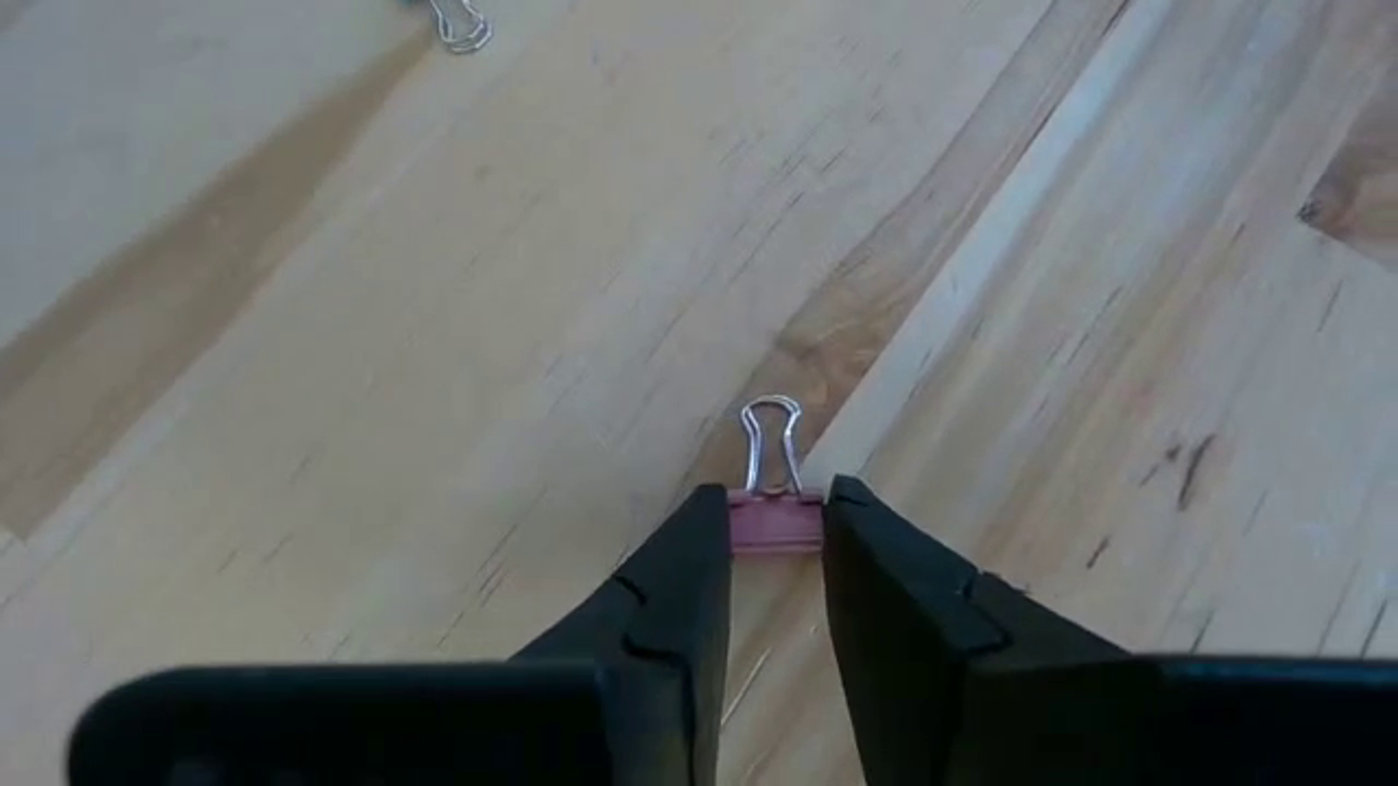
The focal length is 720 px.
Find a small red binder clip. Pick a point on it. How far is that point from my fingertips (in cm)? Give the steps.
Where the fingertips would meet: at (783, 516), depth ≈ 10.9 cm
Small red binder clip: at (774, 514), depth ≈ 10.1 cm
Forward = object depth - fingertip depth = 10.1 - 10.9 = -0.8 cm
Right of the fingertips ≈ -0.2 cm
Down from the fingertips ≈ -0.2 cm
Total distance = √(forward² + right² + down²) = √((-0.8)² + (-0.2)² + (-0.2)²) = 0.8 cm
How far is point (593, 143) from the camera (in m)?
0.115
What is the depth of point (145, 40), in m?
0.123
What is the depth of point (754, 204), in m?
0.111
